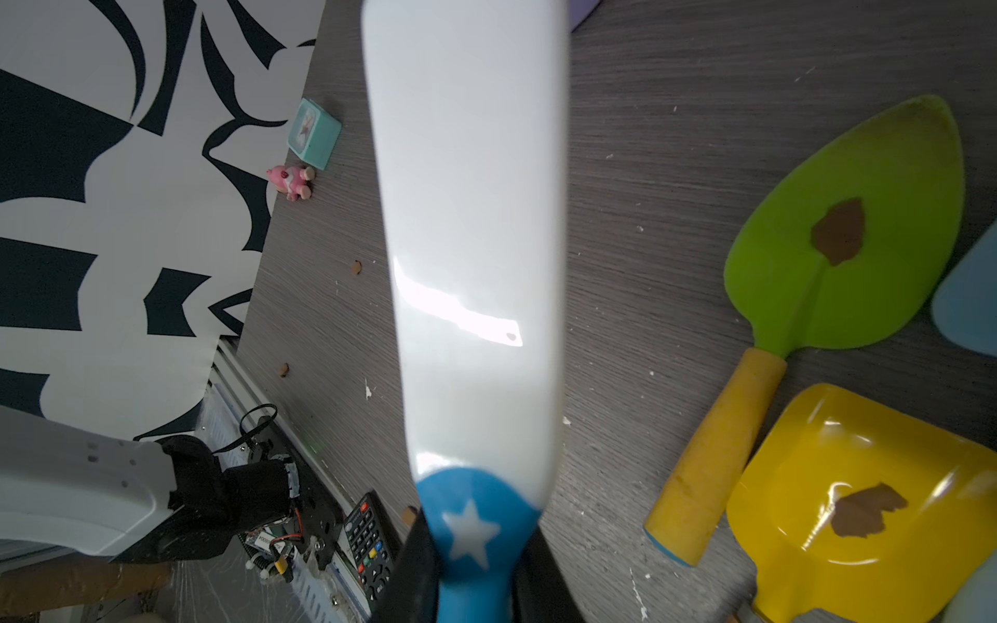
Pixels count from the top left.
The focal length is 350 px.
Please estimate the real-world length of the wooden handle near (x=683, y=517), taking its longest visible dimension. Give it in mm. 101 mm
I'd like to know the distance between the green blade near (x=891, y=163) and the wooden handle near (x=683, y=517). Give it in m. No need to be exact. 0.17 m
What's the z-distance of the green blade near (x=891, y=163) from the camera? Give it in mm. 149 mm
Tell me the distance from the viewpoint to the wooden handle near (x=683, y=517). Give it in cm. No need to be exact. 16 cm
